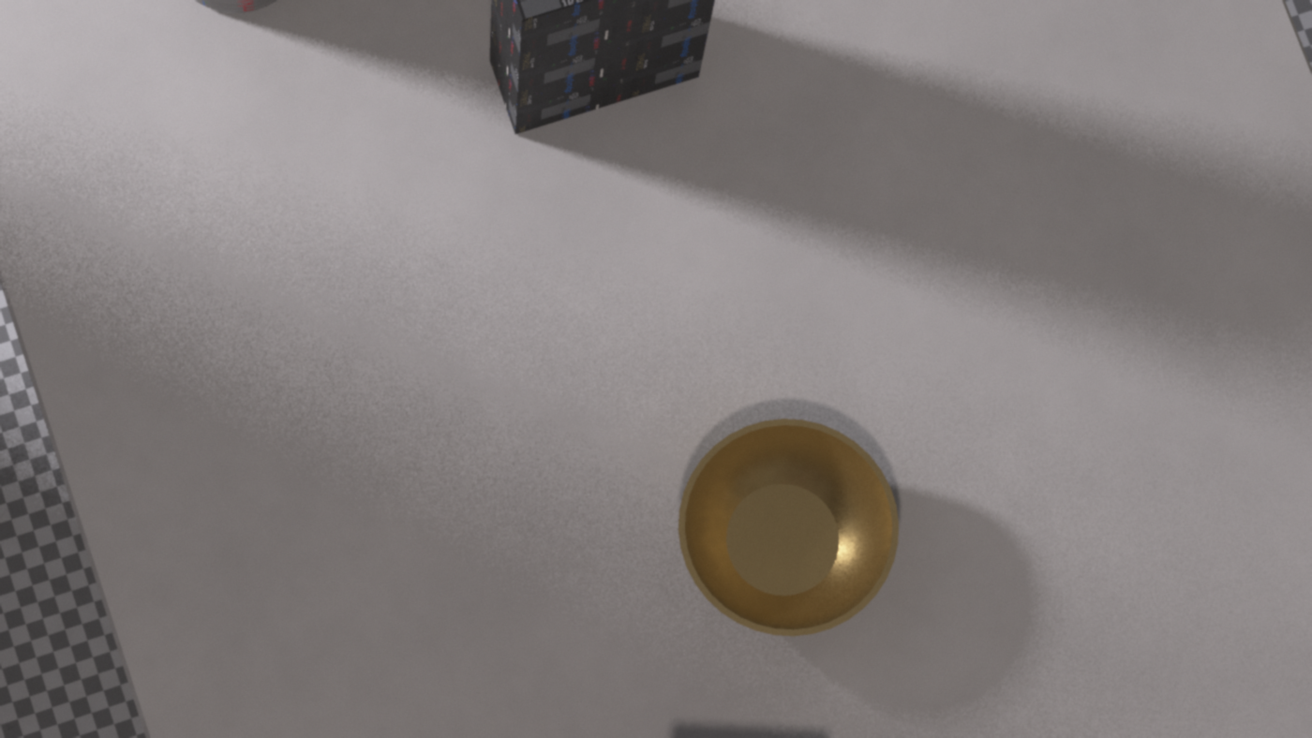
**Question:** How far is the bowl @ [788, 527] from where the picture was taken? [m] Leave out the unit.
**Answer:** 1.76

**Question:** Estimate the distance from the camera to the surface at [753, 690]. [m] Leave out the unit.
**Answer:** 1.75

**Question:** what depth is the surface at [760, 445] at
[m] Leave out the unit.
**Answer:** 1.75

